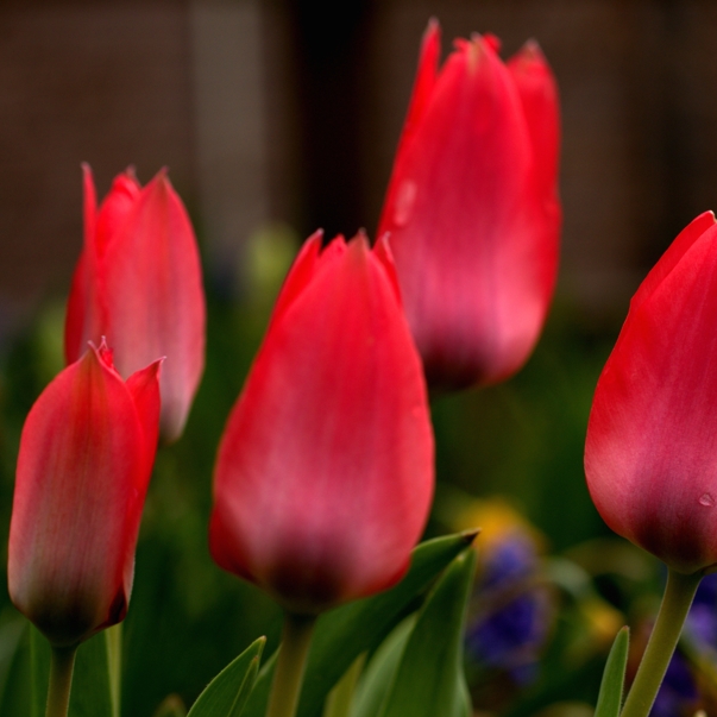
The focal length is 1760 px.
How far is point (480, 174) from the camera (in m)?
0.322
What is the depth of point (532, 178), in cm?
33.2
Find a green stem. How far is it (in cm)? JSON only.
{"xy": [649, 675], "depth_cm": 28.4}
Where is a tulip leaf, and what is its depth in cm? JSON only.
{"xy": [369, 622], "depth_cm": 33.1}
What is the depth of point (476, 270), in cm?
32.6
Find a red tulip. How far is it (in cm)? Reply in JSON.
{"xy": [326, 438], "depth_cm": 25.0}
